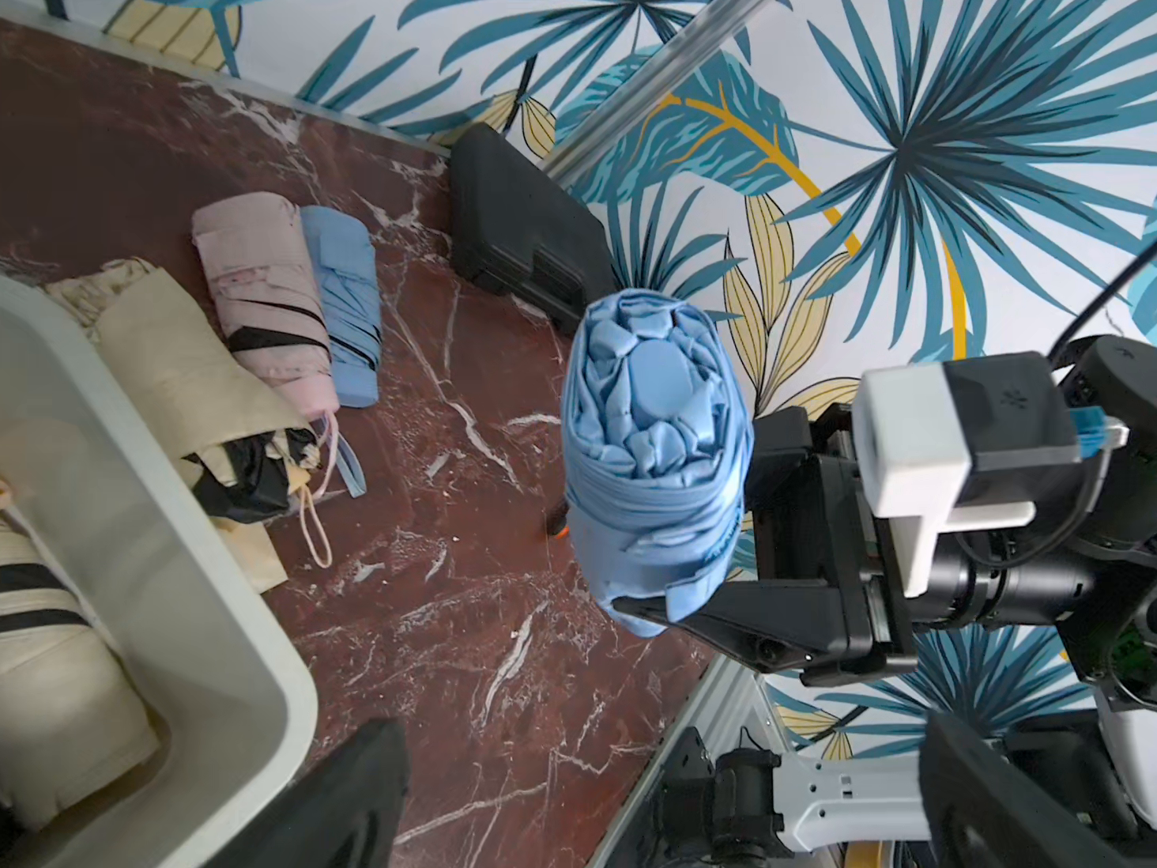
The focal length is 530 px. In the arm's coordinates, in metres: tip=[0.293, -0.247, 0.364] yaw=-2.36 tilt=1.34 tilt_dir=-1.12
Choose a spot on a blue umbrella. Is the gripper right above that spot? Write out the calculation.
Blue umbrella: pixel (656, 416)
Spot straight below the gripper: (170, 829)
Offset right in the image ≈ -0.007 m (measured in the arm's xy plane; from this camera angle, the point appears right of the landing spot)
Offset up in the image ≈ 0.064 m
Image right, in the arm's axes = (cos(yaw), sin(yaw)) = (cos(-2.36), sin(-2.36)) = (-0.710, -0.704)
Image up, in the arm's axes = (-sin(yaw), cos(yaw)) = (0.704, -0.710)
Move = offset right * image right + offset up * image up = -0.007 * (-0.710, -0.704) + 0.064 * (0.704, -0.710) = (0.050, -0.041) m
Goal = tip + move = (0.293, -0.247) + (0.050, -0.041) = (0.343, -0.288) m
Length of the move = sqrt(0.050^2 + (-0.041)^2) = 0.065 m
Lined up (within 0.02 m)? 0.065 >= 0.02, so no
